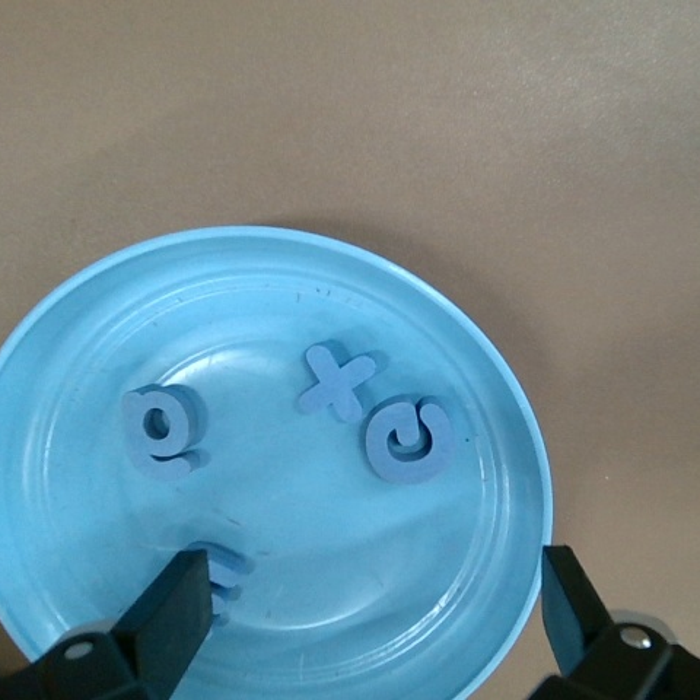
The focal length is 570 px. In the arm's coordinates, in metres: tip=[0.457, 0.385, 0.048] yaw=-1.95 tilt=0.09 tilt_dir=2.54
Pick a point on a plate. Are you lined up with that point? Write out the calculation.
Plate: at (61, 365)
Going straight down, the gripper lands at: (385, 487)
Error right in the picture: about -0.108 m
Error up in the picture: about 0.050 m
Picture right, in the arm's axes = (cos(yaw), sin(yaw)) = (cos(-1.95), sin(-1.95)) = (-0.370, -0.929)
Picture up, in the arm's axes = (-sin(yaw), cos(yaw)) = (0.929, -0.370)
Move = error right * picture right + error up * picture up = -0.108 * (-0.370, -0.929) + 0.050 * (0.929, -0.370) = (0.086, 0.082) m
Target = tip + move = (0.457, 0.385) + (0.086, 0.082) = (0.543, 0.467) m
Distance to move = sqrt(0.086^2 + 0.082^2) = 0.119 m
Lined up (within 0.02 m)? 0.119 >= 0.02, so no
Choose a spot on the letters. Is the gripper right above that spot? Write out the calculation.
Letters: at (410, 441)
Going straight down, the gripper lands at: (385, 487)
Error right in the picture: about 0.010 m
Error up in the picture: about 0.020 m
Picture right, in the arm's axes = (cos(yaw), sin(yaw)) = (cos(-1.95), sin(-1.95)) = (-0.370, -0.929)
Picture up, in the arm's axes = (-sin(yaw), cos(yaw)) = (0.929, -0.370)
Move = error right * picture right + error up * picture up = 0.010 * (-0.370, -0.929) + 0.020 * (0.929, -0.370) = (0.015, -0.017) m
Target = tip + move = (0.457, 0.385) + (0.015, -0.017) = (0.472, 0.368) m
Distance to move = sqrt(0.015^2 + (-0.017)^2) = 0.023 m
Lined up (within 0.02 m)? 0.023 >= 0.02, so no
